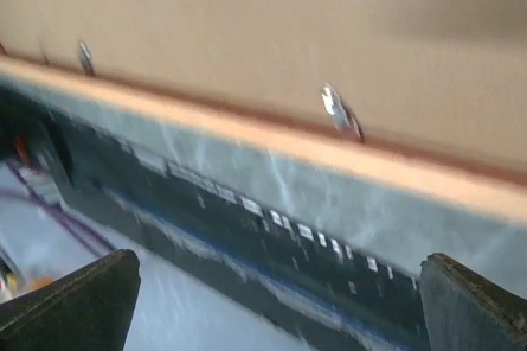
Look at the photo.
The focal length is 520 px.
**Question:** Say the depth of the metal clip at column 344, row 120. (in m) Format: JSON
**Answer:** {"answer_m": 0.221}

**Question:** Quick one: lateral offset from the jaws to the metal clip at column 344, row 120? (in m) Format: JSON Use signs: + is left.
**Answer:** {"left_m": -0.024}

